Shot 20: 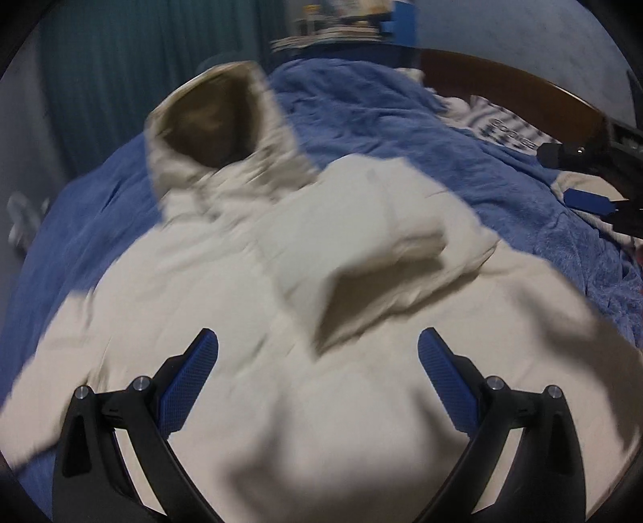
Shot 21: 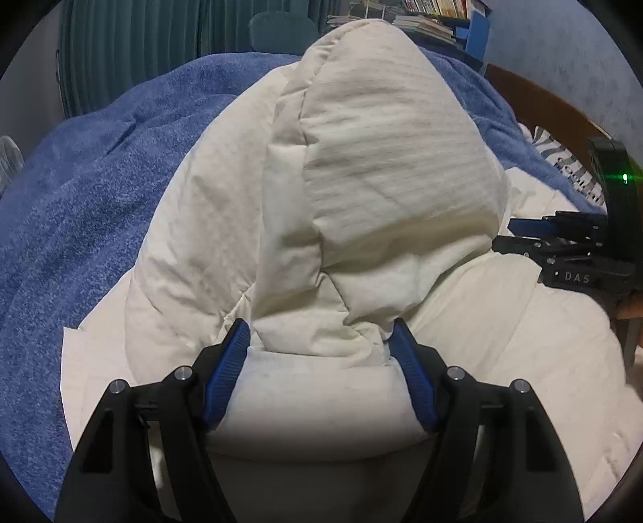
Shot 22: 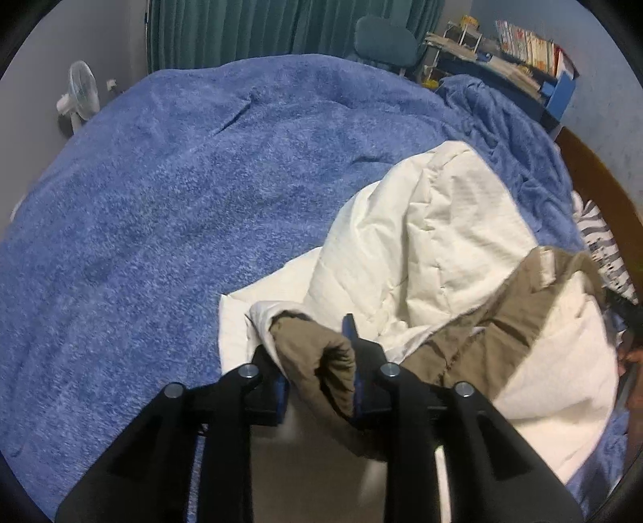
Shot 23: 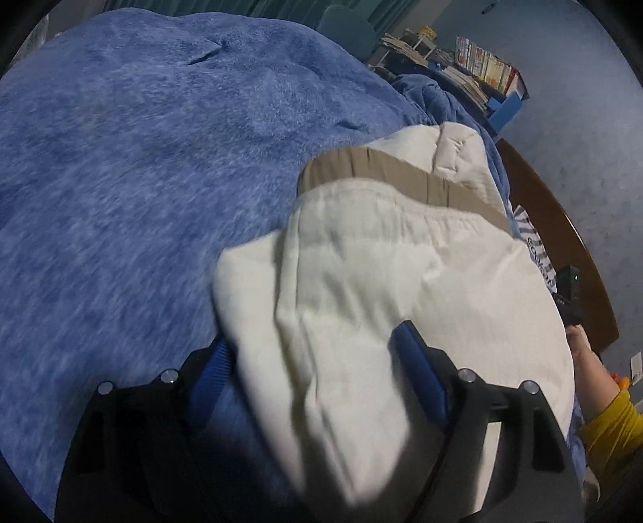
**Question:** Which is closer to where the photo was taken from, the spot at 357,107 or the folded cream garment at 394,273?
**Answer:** the folded cream garment at 394,273

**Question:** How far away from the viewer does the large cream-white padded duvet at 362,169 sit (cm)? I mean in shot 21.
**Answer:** 9.3 cm or so.

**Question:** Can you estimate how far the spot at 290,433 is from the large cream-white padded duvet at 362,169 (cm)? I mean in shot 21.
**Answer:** Close to 9.9 cm.

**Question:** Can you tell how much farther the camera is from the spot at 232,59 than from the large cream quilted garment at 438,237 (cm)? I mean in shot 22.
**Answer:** That's about 113.5 cm.

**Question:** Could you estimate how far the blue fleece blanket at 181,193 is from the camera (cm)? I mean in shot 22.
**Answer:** The blue fleece blanket at 181,193 sits about 23.5 cm away.

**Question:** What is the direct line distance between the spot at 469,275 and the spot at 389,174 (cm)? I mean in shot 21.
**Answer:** Around 7.5 cm, point to point.

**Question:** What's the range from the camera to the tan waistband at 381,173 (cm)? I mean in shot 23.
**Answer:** It's 12.9 cm away.

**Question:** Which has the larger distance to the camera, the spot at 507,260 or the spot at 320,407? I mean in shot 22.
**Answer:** The farther one is the spot at 507,260.

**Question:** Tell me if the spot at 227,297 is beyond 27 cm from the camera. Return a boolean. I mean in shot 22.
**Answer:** False

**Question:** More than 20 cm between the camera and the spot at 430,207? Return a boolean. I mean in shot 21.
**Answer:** False

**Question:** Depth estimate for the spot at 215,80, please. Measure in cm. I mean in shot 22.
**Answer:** It's 44.8 cm away.

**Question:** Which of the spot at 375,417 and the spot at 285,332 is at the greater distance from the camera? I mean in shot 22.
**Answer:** The spot at 285,332 sits farther back.

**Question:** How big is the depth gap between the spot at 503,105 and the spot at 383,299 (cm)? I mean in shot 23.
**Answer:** 80.5 cm.

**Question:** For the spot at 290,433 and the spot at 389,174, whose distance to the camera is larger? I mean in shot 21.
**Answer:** The spot at 389,174 is the farther one.

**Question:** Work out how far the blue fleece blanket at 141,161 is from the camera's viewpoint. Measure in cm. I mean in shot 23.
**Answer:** That's 10.0 cm.

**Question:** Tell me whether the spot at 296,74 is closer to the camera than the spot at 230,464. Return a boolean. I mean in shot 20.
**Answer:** False

